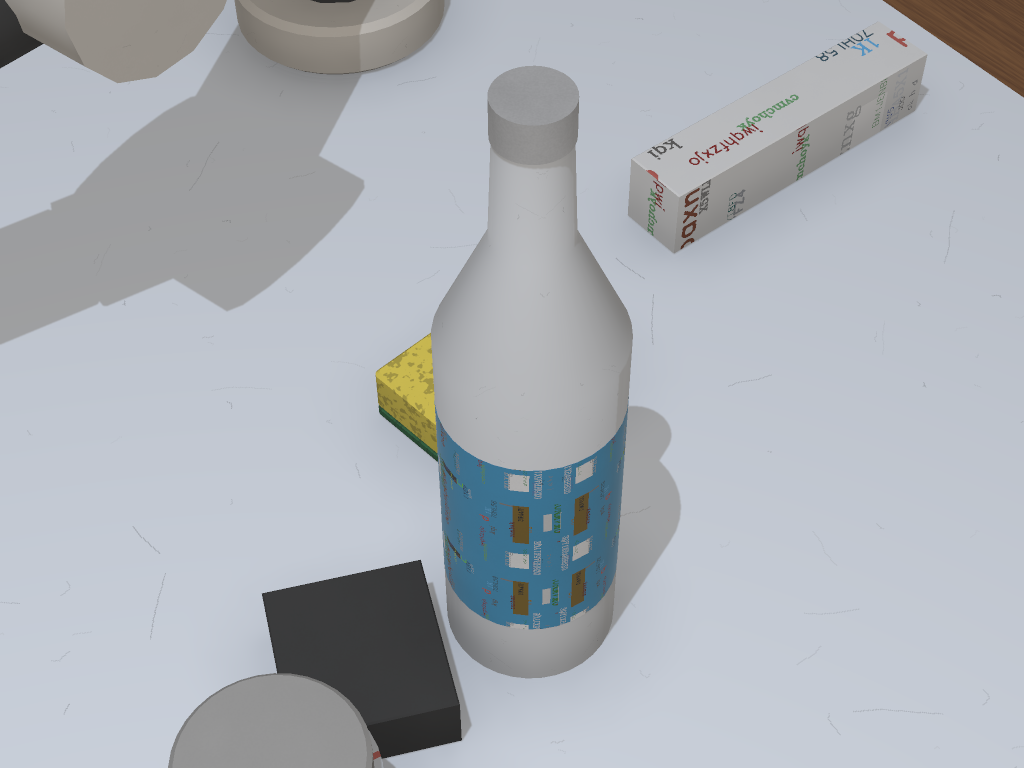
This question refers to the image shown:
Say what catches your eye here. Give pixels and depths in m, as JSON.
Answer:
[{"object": "bottle", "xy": [531, 402], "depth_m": 0.631}]

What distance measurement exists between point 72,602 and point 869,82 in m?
0.511

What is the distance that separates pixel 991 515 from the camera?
32.70 inches

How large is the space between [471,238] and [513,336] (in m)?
0.340

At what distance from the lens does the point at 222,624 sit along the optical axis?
2.601 feet

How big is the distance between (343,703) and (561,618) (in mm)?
121

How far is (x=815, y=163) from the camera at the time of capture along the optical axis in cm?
98.3

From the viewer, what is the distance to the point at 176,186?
98.2 centimetres

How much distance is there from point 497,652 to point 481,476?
0.123 m

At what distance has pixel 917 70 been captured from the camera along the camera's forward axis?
3.255ft

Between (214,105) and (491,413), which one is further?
(214,105)

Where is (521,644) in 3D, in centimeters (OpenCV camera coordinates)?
(0.4, 11.2, 75.3)

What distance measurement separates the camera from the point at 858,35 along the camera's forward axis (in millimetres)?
998

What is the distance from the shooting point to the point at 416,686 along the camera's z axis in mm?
735

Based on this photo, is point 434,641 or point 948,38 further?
point 948,38

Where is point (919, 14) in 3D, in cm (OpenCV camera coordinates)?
(60.6, -55.0, 259.9)

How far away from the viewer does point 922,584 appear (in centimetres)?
80.5

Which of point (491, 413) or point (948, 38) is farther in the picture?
point (948, 38)
